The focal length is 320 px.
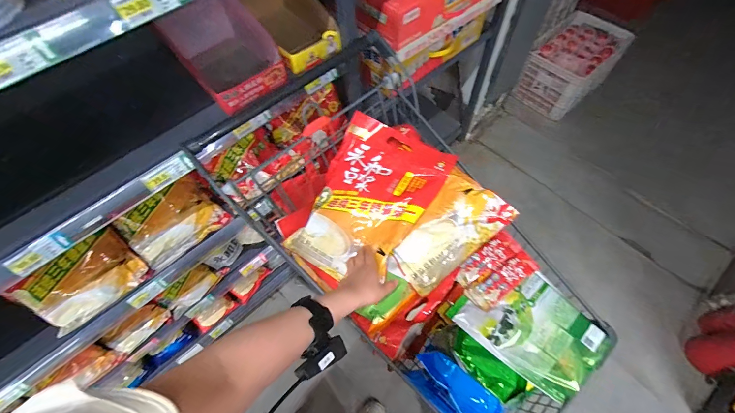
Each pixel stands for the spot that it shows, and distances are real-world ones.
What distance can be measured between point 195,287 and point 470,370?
2.902 ft

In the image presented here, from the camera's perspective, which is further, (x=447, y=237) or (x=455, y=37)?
(x=455, y=37)

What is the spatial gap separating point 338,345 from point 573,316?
1.571 feet

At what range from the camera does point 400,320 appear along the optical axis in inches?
26.54

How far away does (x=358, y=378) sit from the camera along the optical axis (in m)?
1.346

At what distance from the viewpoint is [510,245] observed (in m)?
0.702

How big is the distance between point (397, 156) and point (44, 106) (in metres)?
0.647

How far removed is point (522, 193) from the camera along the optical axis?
1.709 metres

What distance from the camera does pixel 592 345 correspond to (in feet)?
1.934

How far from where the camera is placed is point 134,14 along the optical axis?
0.458 meters

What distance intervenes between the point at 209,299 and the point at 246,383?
0.893 metres

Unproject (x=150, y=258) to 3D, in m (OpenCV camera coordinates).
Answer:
(-0.574, 0.137, 0.835)

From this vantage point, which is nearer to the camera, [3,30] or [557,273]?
[3,30]

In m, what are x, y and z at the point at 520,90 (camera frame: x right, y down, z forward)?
(0.919, -0.695, 1.893)

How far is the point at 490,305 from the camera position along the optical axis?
0.669 m

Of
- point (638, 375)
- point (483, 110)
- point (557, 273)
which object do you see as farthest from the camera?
point (483, 110)

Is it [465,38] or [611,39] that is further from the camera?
[611,39]

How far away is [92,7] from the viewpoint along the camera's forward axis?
1.471ft

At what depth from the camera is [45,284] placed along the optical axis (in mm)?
731

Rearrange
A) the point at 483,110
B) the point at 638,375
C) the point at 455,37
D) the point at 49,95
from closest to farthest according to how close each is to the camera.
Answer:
1. the point at 49,95
2. the point at 455,37
3. the point at 638,375
4. the point at 483,110

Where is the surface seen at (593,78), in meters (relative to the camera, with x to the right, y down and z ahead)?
(1.262, -0.717, 1.767)

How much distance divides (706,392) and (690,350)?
0.161 meters

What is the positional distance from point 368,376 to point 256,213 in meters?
0.894
